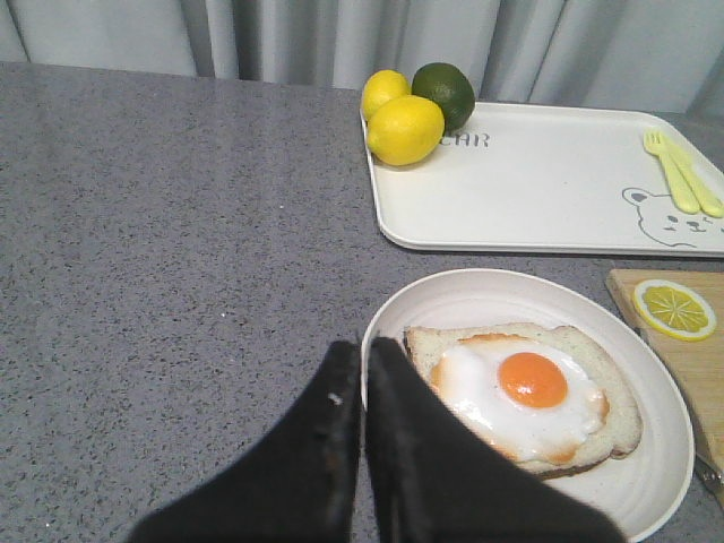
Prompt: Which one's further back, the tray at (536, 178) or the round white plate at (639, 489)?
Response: The tray

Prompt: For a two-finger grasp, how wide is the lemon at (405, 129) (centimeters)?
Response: 7.3 centimetres

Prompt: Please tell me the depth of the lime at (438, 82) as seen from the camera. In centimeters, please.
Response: 57.9 centimetres

